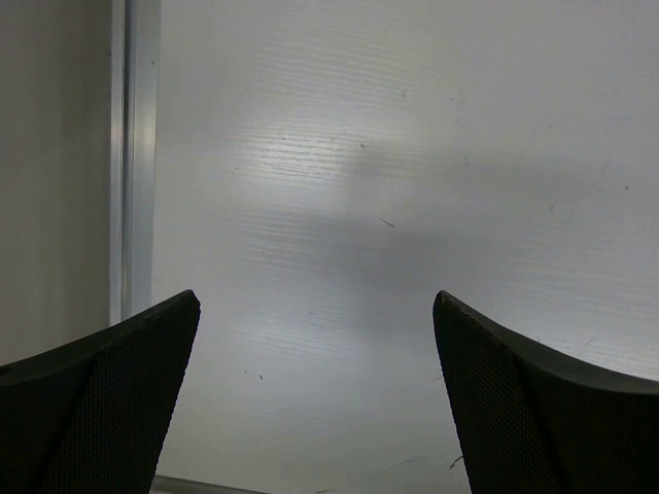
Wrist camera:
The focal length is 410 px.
Find a metal rail. Give the pixel, then the depth in cm. (134, 154), 30.5 cm
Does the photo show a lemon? no
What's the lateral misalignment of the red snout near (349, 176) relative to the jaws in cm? not in view
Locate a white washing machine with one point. not in frame
